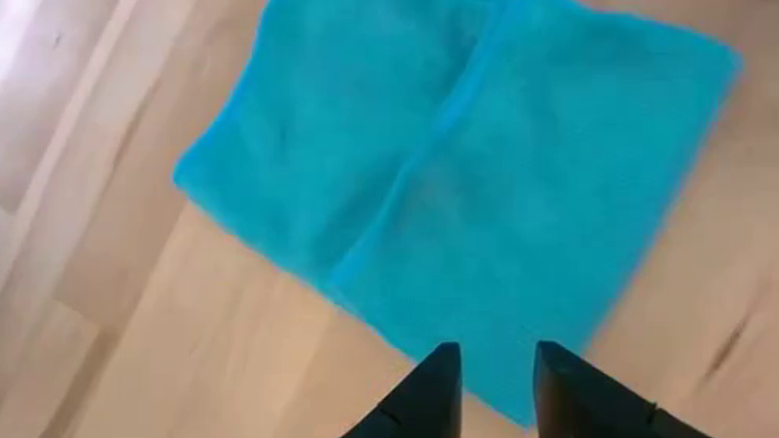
<question>In the gripper's own frame, what's the up/down move from the current aim to the teal towel near (443,155) (centimeters)? Number only. Count up as positive.</question>
<answer>3.3</answer>
<question>State the lateral offset of the teal towel near (443,155) with respect to the gripper tips. (in centimeters) Number only. Positive means right.</question>
<answer>-1.2</answer>
<question>How far forward until the jaws are level with the teal towel near (443,155) (centimeters)? Number only.</question>
<answer>12.4</answer>
